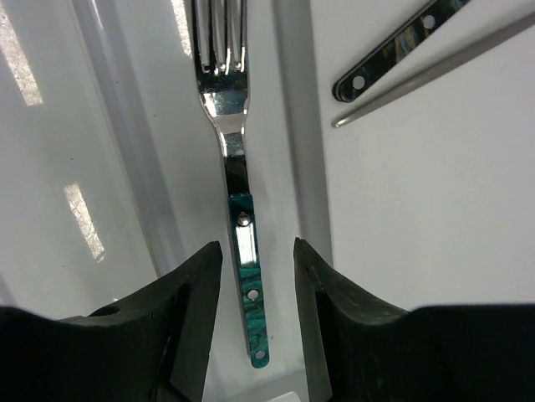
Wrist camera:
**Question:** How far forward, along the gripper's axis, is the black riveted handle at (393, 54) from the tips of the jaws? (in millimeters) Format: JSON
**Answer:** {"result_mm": 83}

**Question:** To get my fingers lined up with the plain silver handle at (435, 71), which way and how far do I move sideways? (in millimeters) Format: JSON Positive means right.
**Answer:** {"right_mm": 98}

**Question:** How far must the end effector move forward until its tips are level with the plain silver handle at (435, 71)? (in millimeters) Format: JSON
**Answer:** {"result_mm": 91}

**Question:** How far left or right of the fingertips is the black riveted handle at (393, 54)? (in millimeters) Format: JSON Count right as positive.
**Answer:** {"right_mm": 68}

